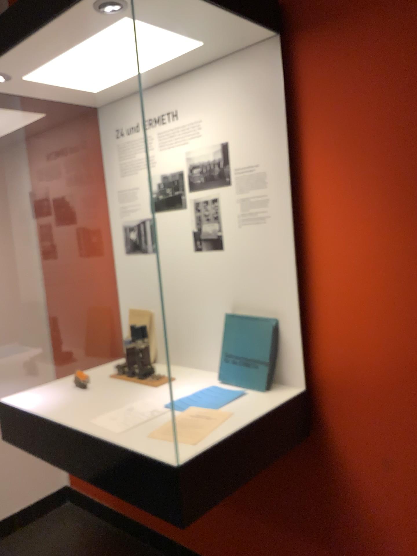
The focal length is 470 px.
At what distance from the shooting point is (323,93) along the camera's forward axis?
1351 mm

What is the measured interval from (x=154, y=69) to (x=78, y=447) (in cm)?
127

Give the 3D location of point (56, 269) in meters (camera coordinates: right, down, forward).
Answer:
(-0.78, -0.01, 2.42)

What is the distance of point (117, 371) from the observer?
1.80 m

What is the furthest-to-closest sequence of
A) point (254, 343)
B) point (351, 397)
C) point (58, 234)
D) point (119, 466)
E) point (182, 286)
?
point (58, 234) > point (182, 286) > point (254, 343) > point (351, 397) > point (119, 466)

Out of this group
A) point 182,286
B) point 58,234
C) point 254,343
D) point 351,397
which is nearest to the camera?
point 351,397

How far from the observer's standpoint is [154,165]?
182 cm

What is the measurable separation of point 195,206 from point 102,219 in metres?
0.61

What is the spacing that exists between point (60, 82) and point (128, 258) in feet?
3.33

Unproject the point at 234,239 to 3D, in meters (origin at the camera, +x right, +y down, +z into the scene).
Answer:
(0.09, -0.11, 1.61)

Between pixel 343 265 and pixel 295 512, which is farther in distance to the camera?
pixel 295 512

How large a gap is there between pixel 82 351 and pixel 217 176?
1.25 m

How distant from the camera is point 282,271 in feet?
4.90

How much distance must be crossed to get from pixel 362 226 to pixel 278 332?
44 cm

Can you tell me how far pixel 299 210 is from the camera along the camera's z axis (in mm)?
1446

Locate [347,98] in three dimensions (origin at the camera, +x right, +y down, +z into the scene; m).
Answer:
(0.39, -0.48, 1.30)

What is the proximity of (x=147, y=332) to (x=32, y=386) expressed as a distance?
853 millimetres

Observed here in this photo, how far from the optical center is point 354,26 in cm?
127

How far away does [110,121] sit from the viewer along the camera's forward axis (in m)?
1.97

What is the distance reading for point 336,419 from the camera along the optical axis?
145cm

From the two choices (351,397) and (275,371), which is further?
(275,371)

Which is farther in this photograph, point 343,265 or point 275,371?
point 275,371

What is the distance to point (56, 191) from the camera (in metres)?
2.17
